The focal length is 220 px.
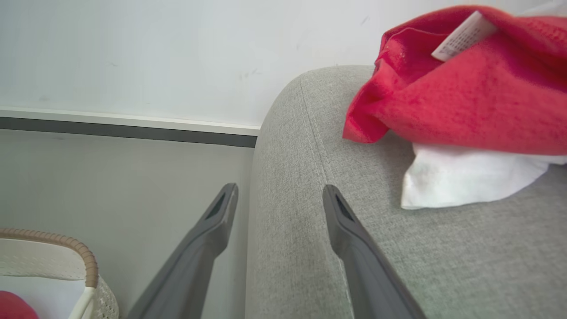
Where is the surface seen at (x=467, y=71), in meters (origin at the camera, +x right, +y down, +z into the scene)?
(0.089, -0.050, 0.099)

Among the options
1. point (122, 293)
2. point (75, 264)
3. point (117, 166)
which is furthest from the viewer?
point (117, 166)

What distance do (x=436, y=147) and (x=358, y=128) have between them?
4.1 cm

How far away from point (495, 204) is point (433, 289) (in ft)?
0.194

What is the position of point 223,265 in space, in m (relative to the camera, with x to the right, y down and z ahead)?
(-0.111, 0.164, 0.397)

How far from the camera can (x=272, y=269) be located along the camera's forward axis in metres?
0.134

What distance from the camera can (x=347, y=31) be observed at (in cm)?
43.4

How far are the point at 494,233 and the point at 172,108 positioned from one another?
606 mm

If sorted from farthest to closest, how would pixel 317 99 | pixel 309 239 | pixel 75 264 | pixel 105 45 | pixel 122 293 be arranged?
pixel 105 45, pixel 122 293, pixel 75 264, pixel 317 99, pixel 309 239

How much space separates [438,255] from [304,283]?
62mm

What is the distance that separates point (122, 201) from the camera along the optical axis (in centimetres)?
44.7

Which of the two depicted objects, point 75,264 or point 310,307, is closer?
point 310,307

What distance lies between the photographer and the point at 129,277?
14.02 inches

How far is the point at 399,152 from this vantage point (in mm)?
126

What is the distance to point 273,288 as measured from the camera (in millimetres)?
126

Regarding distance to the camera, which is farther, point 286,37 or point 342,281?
point 286,37

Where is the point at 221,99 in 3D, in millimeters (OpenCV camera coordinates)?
(-150, -187, 525)

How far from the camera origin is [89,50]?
0.423m

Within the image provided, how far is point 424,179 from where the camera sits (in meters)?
0.101

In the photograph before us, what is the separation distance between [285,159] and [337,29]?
0.398 metres

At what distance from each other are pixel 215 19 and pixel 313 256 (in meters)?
0.475

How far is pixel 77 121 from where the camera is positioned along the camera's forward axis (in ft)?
1.705

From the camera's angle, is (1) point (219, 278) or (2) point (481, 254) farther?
(1) point (219, 278)
